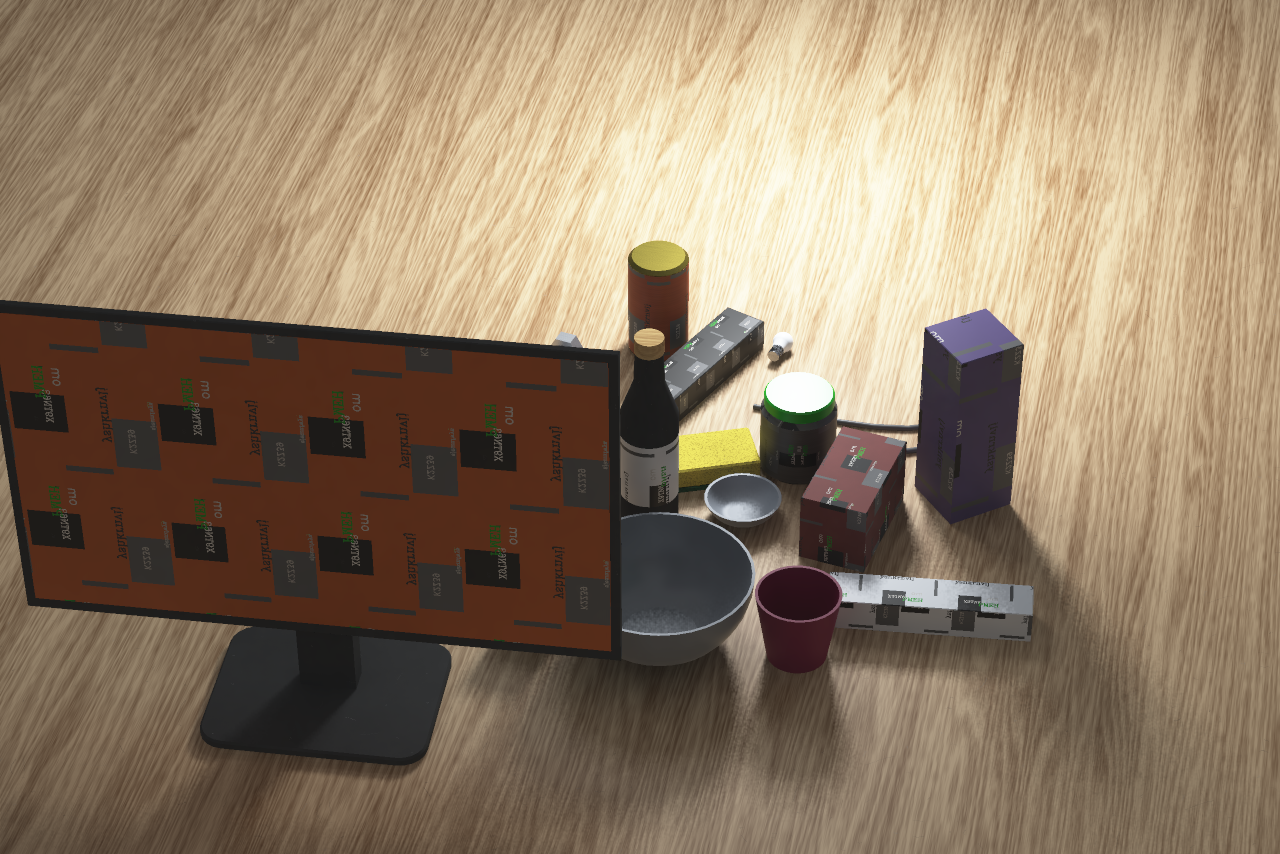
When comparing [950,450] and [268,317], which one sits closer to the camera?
[950,450]

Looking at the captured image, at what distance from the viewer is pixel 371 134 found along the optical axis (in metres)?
3.945

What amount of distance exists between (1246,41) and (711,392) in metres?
1.008

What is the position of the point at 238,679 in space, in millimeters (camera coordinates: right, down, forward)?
(-388, 244, 3150)

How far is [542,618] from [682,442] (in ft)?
1.418

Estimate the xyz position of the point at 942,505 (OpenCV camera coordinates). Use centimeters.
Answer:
(31.1, 8.1, 335.3)

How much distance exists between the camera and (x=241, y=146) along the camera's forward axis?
3.924 metres

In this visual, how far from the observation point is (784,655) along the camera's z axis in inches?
124.18

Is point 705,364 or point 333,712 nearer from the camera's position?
point 333,712

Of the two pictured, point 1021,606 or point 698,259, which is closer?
point 1021,606

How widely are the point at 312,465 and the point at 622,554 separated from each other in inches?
16.09

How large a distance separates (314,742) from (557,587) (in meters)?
0.284

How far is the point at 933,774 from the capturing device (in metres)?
3.057

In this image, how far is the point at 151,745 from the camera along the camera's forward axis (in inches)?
121.70

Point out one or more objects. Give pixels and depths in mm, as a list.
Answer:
- cup (797, 616): 3204 mm
- box (852, 499): 3261 mm

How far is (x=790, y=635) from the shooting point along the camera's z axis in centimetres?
312.9

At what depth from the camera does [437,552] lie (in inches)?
118.31

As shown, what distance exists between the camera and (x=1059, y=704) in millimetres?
3134
